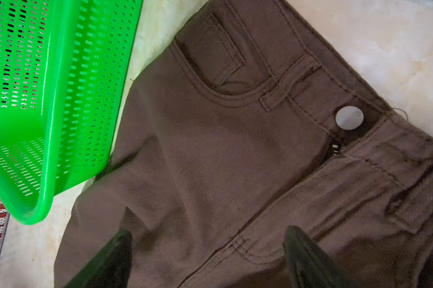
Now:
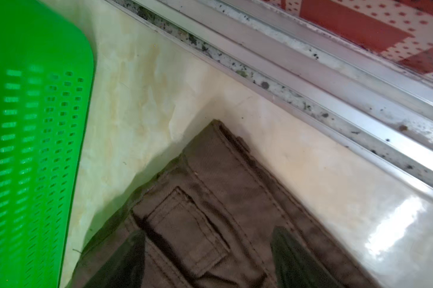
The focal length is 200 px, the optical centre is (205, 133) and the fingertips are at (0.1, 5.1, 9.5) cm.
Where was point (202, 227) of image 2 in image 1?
[226, 44]
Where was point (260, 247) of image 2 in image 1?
[268, 52]
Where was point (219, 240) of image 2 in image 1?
[237, 53]
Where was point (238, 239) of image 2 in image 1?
[252, 51]
